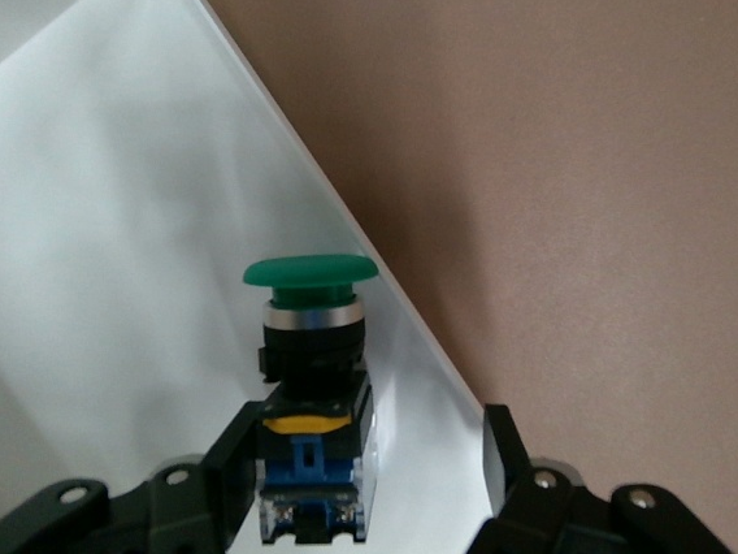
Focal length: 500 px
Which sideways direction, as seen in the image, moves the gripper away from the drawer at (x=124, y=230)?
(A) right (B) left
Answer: A
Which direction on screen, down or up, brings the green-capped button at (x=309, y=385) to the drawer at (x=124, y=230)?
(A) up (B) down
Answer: A
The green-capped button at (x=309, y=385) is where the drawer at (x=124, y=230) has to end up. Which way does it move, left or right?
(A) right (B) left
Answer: A
